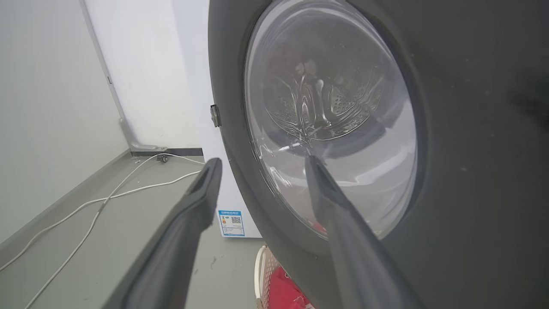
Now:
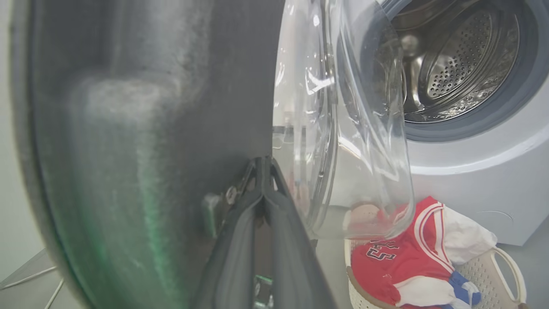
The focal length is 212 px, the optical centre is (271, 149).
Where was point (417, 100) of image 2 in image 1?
[325, 119]
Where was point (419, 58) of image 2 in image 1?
[321, 80]
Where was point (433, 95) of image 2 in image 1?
[336, 112]
